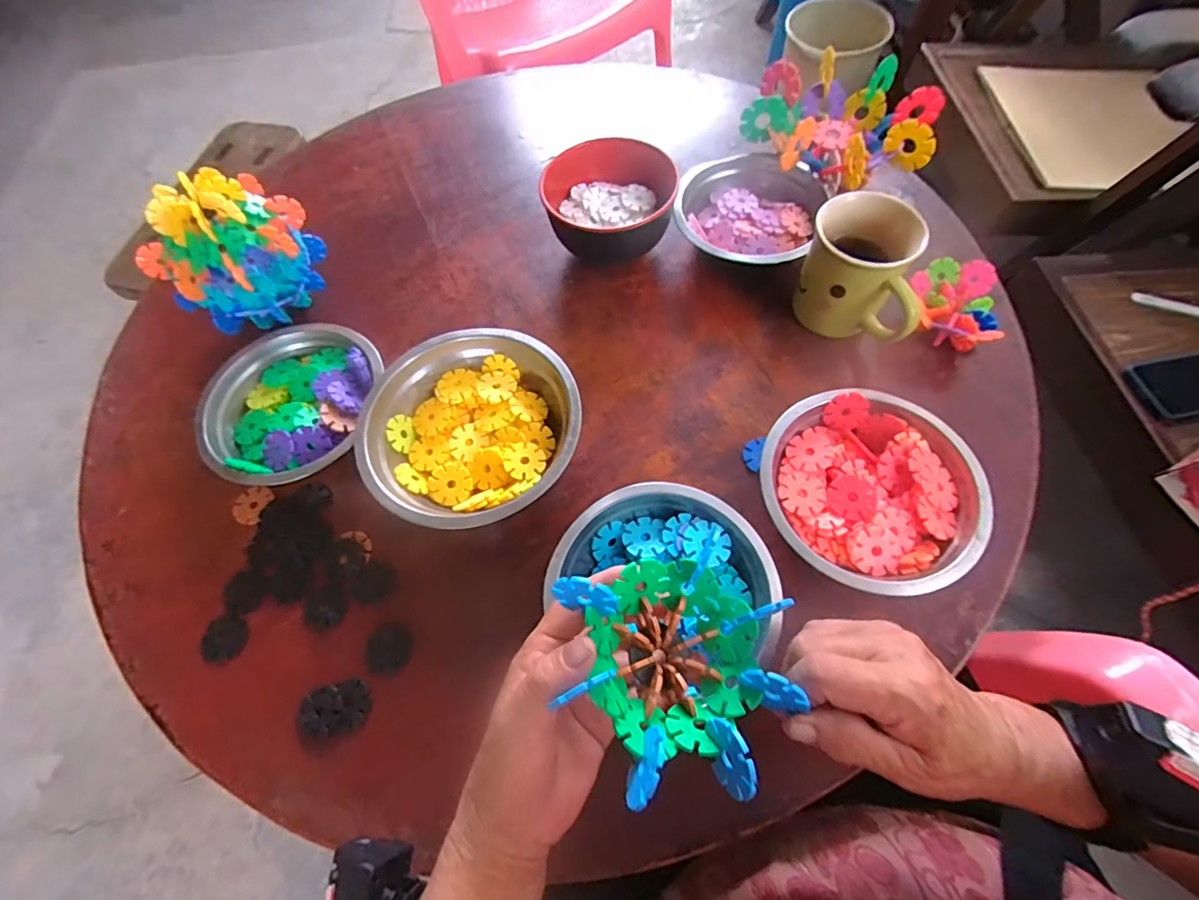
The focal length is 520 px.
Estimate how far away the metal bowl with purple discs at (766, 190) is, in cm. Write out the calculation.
Edges: (675, 200), (827, 199)
True span ≈ 14.5 cm
Span in pixels = sqrt((827 - 675)^2 + (200 - 199)^2) = 152 px
Depth = focal length * true span / span in pixels = 520 * 14.5 / 152 = 49.6 cm
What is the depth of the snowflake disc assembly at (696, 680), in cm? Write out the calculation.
Edges: (646, 558), (645, 808)
True span ≈ 11.9 cm
Span in pixels = sqrt((646 - 645)^2 + (808 - 558)^2) = 250 px
Depth = focal length * true span / span in pixels = 520 * 11.9 / 250 = 24.8 cm
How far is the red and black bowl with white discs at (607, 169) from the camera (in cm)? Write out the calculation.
Edges: (539, 193), (677, 193)
True span ≈ 13.2 cm
Span in pixels = 677 - 539 = 138 px
Depth = focal length * true span / span in pixels = 520 * 13.2 / 138 = 49.7 cm
